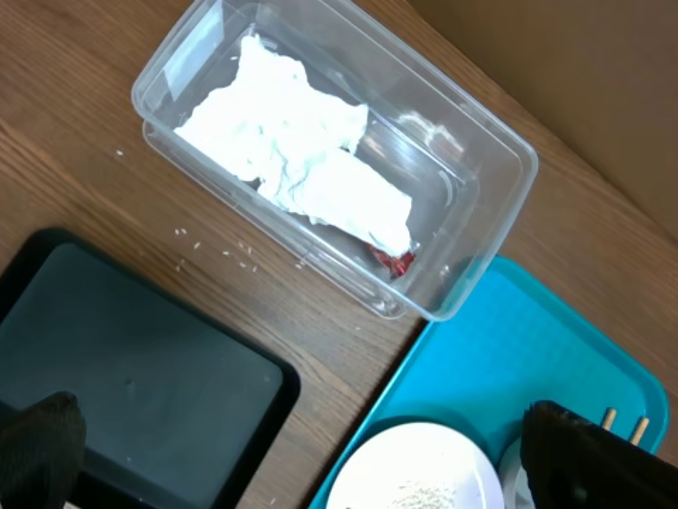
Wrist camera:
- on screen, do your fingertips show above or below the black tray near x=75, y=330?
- below
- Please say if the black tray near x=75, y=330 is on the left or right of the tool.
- left
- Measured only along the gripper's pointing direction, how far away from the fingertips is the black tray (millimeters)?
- 272 millimeters
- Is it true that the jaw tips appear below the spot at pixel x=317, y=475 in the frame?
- no
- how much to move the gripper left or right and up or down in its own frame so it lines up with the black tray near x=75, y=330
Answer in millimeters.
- left 210 millimeters / down 171 millimeters
